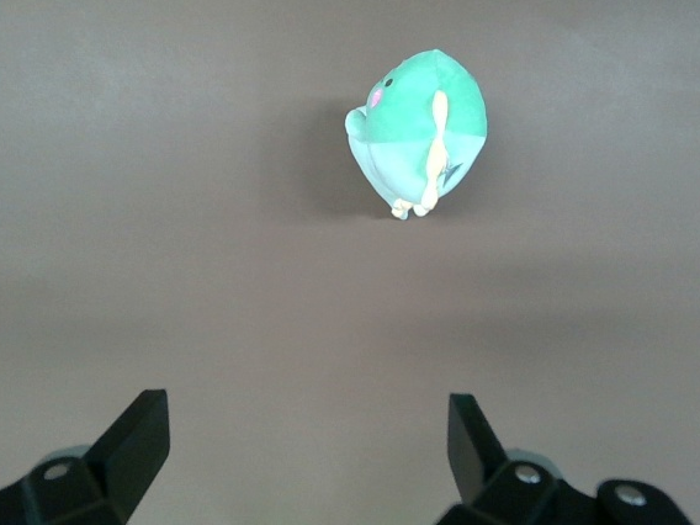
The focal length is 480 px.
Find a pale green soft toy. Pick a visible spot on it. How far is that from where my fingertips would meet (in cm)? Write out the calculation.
Where the fingertips would meet: pixel (313, 404), depth ≈ 16.4 cm
Pale green soft toy: pixel (417, 133), depth ≈ 38.2 cm
Ahead = object depth − fingertip depth = 38.2 − 16.4 = 21.8 cm
Right of the fingertips ≈ 6.9 cm
Down from the fingertips ≈ -13.8 cm
Distance = √(ahead² + right² + down²) = √(21.8² + 6.9² + (-13.8)²) = 26.7 cm
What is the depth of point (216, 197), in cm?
55.6
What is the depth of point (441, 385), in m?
0.602
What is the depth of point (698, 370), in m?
0.613
